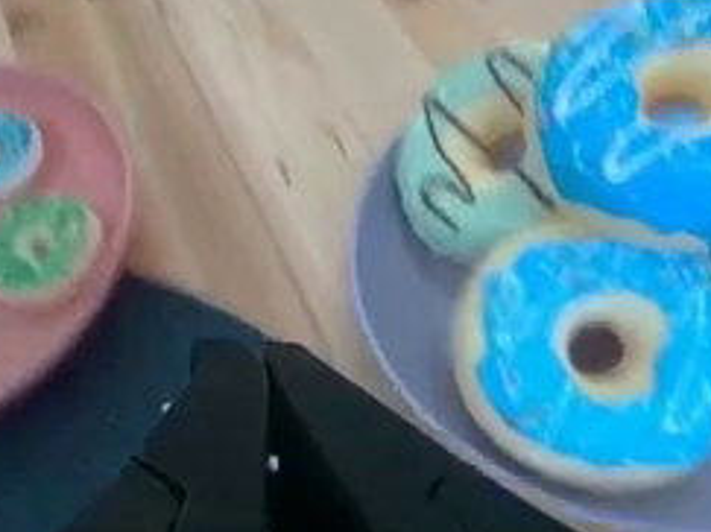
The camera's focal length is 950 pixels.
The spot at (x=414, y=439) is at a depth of 0.083 meters.
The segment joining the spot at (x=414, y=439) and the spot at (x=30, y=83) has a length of 0.365 meters.
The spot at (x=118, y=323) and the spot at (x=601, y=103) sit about 0.187 meters from each other.
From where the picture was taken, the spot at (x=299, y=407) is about 0.089 meters away.
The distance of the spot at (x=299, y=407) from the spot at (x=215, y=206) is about 0.309 meters.
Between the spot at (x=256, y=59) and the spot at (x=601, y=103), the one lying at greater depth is the spot at (x=256, y=59).
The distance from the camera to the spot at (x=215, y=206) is 0.391 meters.
